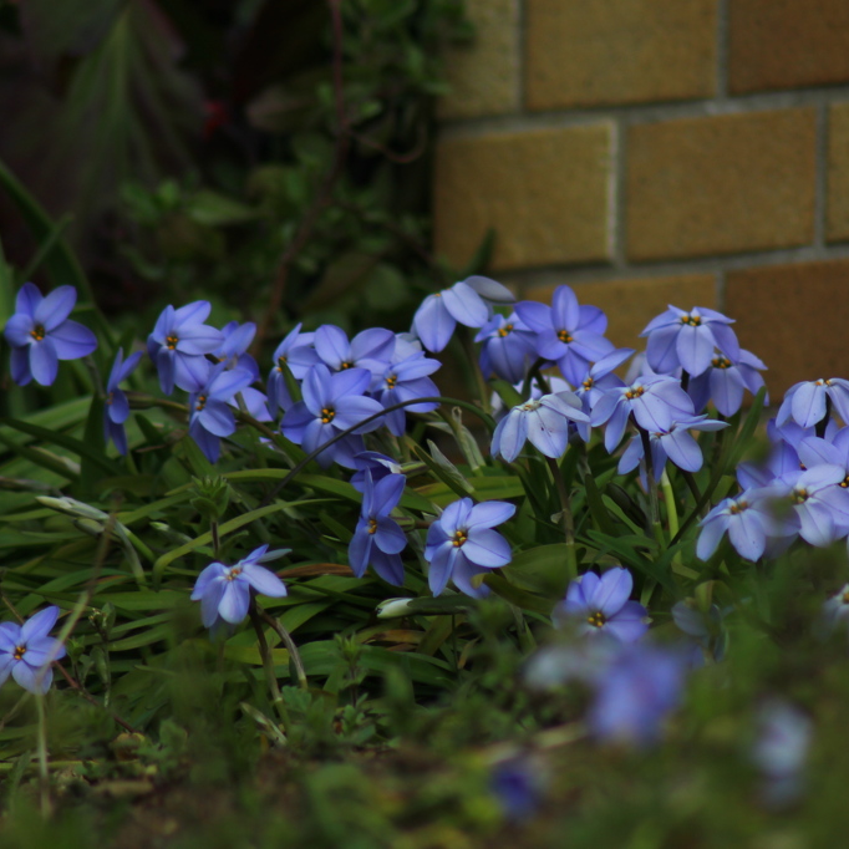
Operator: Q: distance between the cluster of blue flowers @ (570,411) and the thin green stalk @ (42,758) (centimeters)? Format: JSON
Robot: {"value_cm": 24.6}
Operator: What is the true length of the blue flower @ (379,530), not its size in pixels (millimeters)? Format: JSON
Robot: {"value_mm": 41}
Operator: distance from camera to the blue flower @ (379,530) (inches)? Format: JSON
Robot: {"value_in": 26.4}
